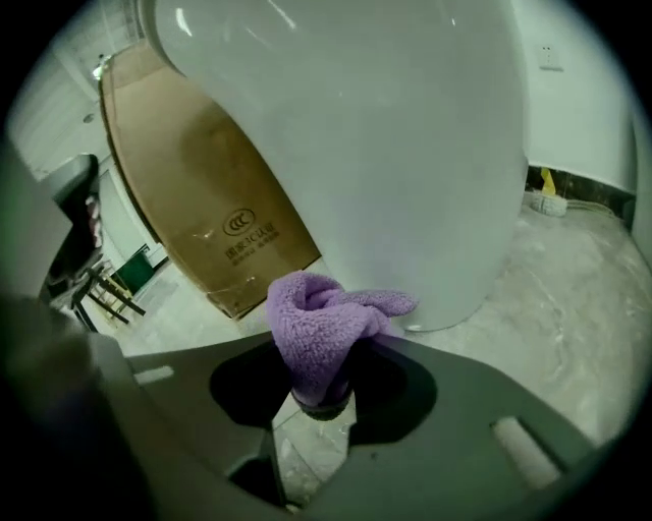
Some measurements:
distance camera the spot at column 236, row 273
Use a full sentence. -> The range from the camera to the spot at column 236, row 273 is 11.2 in.
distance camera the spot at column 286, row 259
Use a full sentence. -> The range from the camera to the spot at column 286, row 259 is 13.6 in.
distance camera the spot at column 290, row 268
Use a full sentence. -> The range from the camera to the spot at column 290, row 268 is 14.1 in.
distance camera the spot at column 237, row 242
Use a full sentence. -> The range from the camera to the spot at column 237, row 242 is 10.7 in.
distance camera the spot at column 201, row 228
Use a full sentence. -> The range from the camera to the spot at column 201, row 228 is 8.9 in.
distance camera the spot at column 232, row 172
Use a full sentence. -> The range from the camera to the spot at column 232, row 172 is 9.3 in.
